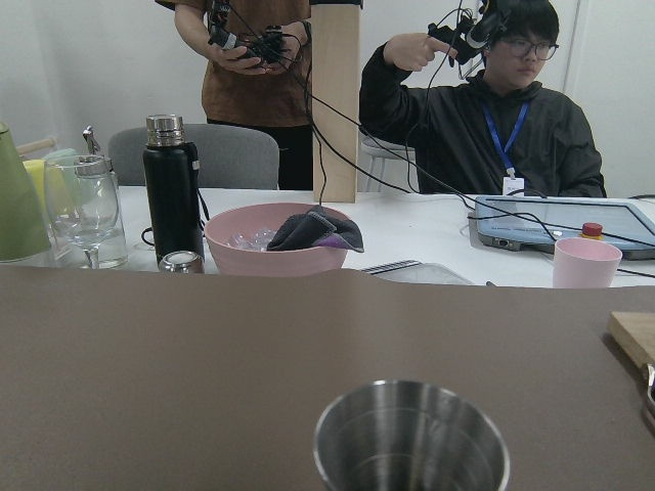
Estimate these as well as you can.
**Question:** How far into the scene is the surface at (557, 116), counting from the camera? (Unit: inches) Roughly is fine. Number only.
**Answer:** 53

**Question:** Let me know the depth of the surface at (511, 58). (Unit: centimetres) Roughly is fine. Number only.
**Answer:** 120

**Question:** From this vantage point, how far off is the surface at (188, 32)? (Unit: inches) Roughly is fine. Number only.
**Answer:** 49

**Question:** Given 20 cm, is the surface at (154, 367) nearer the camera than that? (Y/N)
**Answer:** N

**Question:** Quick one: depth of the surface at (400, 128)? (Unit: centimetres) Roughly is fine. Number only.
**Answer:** 125

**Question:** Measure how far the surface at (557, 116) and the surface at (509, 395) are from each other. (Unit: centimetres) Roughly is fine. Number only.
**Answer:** 125

